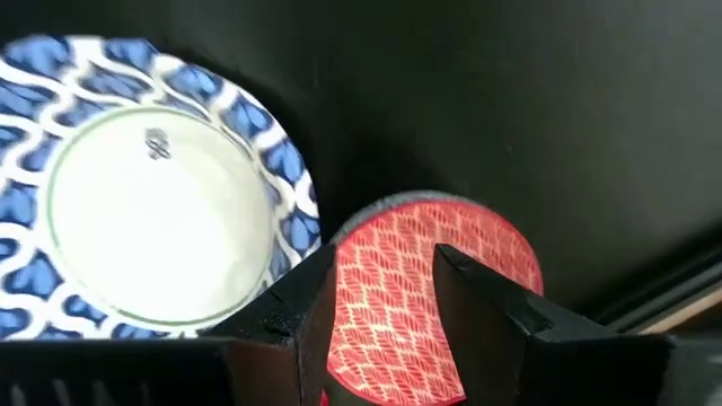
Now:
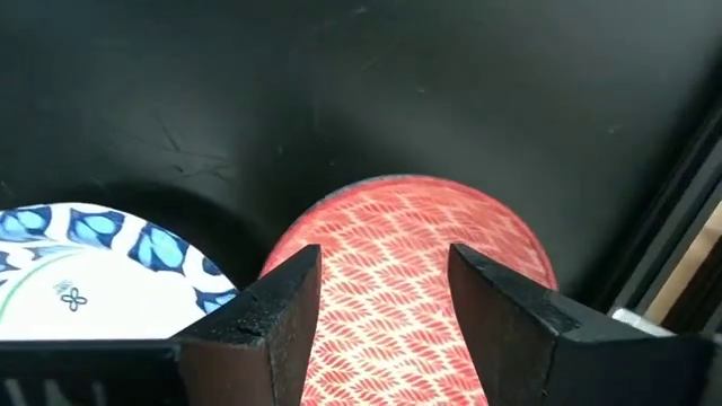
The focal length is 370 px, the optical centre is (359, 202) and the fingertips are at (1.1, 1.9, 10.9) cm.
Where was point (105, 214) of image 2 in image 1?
[261, 111]
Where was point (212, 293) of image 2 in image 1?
[306, 214]
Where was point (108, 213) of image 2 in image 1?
[264, 112]
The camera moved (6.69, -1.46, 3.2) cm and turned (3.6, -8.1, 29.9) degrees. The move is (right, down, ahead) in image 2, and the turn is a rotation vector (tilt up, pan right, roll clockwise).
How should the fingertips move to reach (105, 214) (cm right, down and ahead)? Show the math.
In image 1: (261, 111)
Lens distortion: small
Without the rotation = (261, 111) rotated by (-3.6, 8.1, -29.9) degrees = (289, 182)
Shift in x = 289 - 105 = 184 px
Pixels from centre = 289 - 359 = -70 px
Depth = (focal length * move right - pixels from centre * move ahead) / shift = (370 * 6.69 - (-70) * 3.2) / 184 = (2475.3 - (-224)) / 184 = 2699.3 / 184 = 14.7 cm
Right of the camera = (x - centre x) * depth / focal length = (105 - 359) * 14.7 / 370 = -10.1 cm
Down from the camera = (y - centre y) * depth / focal length = (214 - 202) * 14.7 / 370 = 0.5 cm
From the fingertips = (right, down, depth) - fingertips = (-10.1, 0.5, 14.7) - (1.1, 1.9, 10.9) = (-11.2, -1.4, 3.8) cm
If I closed now, would that point be between the fingertips? no
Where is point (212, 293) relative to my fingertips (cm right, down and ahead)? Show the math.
In image 1: (306, 214)
Lens distortion: small
Without the rotation = (306, 214) rotated by (-3.6, 8.1, -29.9) degrees = (375, 248)
Shift in x = 375 - 212 = 163 px
Pixels from centre = 375 - 359 = 16 px
Depth = (focal length * move right - pixels from centre * move ahead) / shift = (370 * 6.69 - 16 * 3.2) / 163 = (2475.3 - 51.2) / 163 = 2424.1 / 163 = 14.9 cm
Right of the camera = (x - centre x) * depth / focal length = (212 - 359) * 14.9 / 370 = -5.9 cm
Down from the camera = (y - centre y) * depth / focal length = (293 - 202) * 14.9 / 370 = 3.7 cm
From the fingertips = (right, down, depth) - fingertips = (-5.9, 3.7, 14.9) - (1.1, 1.9, 10.9) = (-7.0, 1.8, 4.0) cm
If I closed now, would that point be between the fingertips? no
